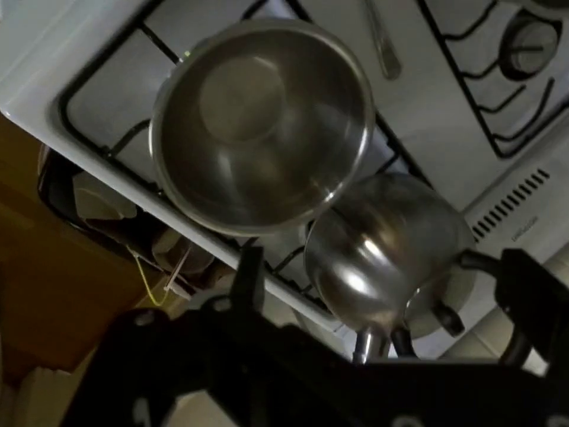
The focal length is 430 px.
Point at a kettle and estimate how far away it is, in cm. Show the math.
Pixel: (382, 237)
Edges: (325, 303), (467, 223)
Apparent size = sqrt((467 - 325)^2 + (303 - 223)^2) = 163 px
Real size ≈ 17.9 cm
Distance from the camera = focal length * real size / apparent size = 430 * 17.9 / 163 = 47.2 cm
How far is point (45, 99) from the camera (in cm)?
36.8
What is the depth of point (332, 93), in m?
0.371
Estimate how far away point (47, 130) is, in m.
0.379
